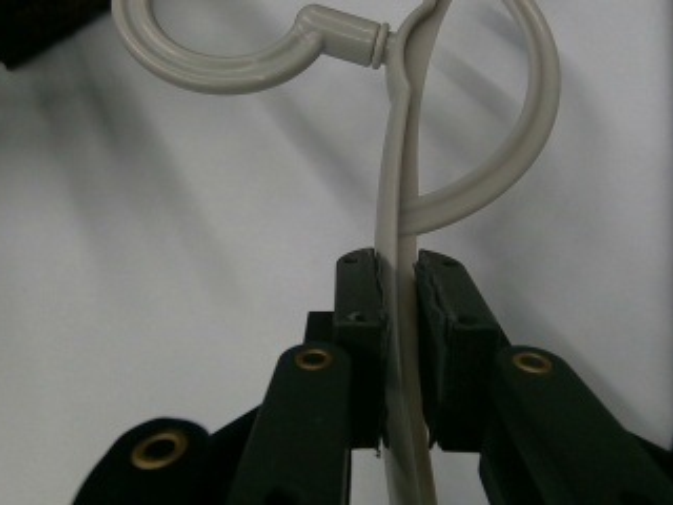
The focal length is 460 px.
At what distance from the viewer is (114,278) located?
19.2cm

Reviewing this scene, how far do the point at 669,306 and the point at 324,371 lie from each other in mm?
115

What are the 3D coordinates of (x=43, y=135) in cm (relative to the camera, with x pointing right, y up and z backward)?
(-16.1, 6.4, -25.5)

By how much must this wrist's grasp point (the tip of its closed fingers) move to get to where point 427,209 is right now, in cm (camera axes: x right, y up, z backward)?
(0.7, 1.6, 1.7)

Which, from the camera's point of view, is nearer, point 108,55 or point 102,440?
point 102,440

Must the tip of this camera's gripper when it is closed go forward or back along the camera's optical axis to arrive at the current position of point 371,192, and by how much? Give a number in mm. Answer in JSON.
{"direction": "forward", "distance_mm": 63}

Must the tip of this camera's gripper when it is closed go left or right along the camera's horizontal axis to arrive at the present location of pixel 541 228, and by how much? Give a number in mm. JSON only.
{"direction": "right", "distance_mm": 56}

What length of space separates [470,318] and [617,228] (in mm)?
99

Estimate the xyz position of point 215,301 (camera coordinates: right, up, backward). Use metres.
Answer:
(-0.045, -0.018, -0.172)

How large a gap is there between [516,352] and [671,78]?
15.3 centimetres

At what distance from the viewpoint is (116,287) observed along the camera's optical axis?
189 mm

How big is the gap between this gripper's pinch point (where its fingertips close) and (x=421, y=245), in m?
0.049

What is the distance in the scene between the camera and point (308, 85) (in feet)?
0.697

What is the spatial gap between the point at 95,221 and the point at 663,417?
224mm

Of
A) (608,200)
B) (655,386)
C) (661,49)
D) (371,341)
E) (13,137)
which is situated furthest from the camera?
(13,137)

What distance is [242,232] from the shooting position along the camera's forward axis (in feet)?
0.602

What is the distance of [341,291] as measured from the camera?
85 millimetres

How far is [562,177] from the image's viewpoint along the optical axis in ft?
0.510

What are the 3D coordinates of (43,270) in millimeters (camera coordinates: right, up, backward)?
(-130, -8, -206)

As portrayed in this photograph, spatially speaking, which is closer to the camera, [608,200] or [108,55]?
[608,200]

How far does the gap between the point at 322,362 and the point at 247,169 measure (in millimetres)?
143

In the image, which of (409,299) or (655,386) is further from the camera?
(655,386)

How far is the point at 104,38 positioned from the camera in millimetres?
283

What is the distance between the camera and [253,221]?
0.185 m

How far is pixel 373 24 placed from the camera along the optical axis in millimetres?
126

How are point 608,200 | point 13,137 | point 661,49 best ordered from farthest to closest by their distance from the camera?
point 13,137
point 661,49
point 608,200

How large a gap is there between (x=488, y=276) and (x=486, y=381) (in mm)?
81
